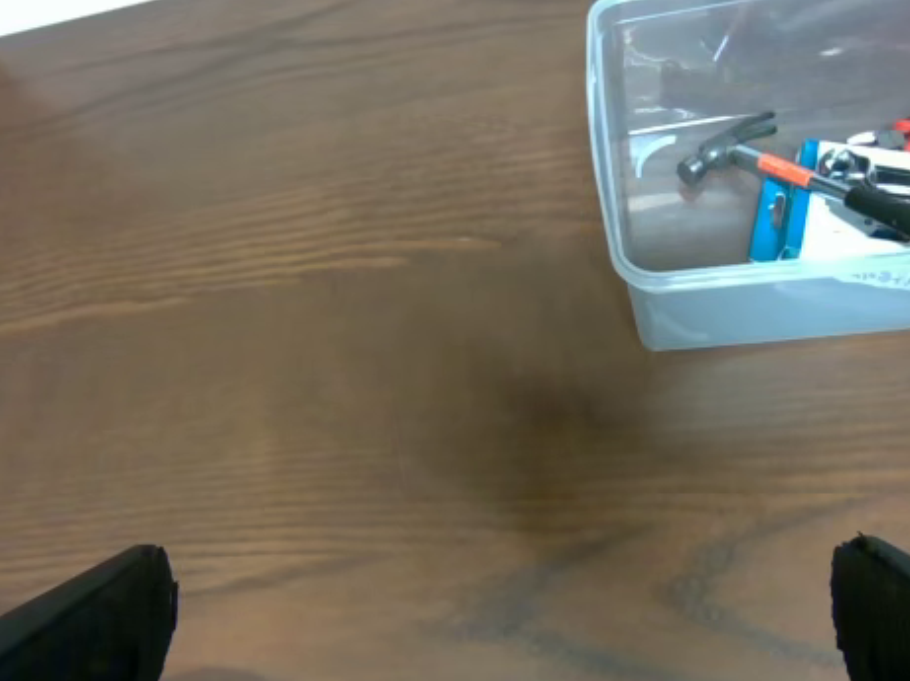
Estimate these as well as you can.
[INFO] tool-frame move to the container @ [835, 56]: Right by 7.7 inches, then up by 2.3 inches, then forward by 14.3 inches.
